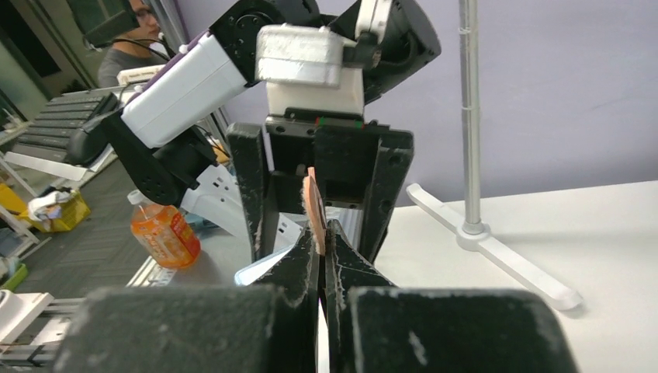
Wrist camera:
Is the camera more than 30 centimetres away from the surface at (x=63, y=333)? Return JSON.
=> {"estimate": true}
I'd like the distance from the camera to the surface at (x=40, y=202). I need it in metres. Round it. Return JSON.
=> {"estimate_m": 2.96}
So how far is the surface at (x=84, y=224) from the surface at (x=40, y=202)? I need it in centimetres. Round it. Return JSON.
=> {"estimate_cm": 39}
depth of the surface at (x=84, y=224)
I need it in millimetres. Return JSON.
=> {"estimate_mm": 3056}
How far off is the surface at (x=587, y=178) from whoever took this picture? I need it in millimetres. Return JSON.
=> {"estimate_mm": 649}
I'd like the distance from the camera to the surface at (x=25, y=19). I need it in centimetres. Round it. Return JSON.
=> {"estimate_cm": 410}
